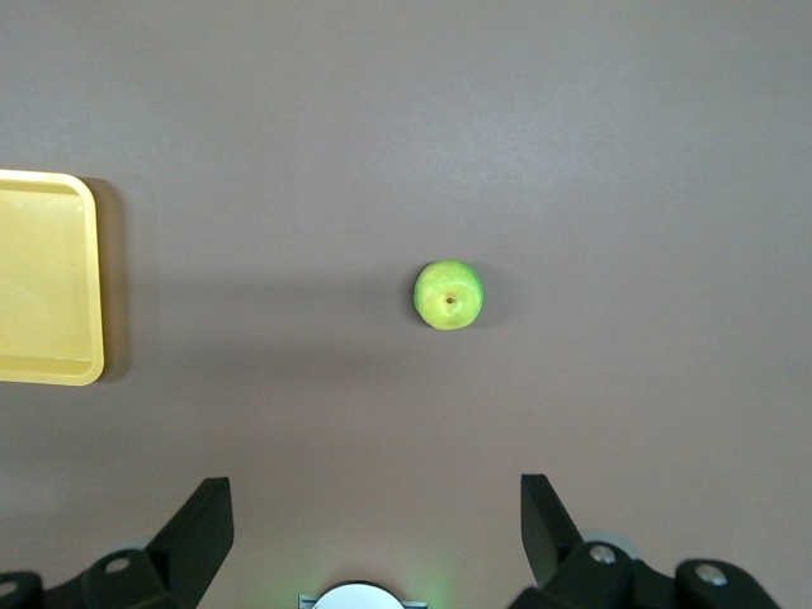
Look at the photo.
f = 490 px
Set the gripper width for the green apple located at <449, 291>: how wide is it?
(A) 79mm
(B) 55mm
A
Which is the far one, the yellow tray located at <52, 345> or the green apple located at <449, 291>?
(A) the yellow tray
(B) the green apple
A
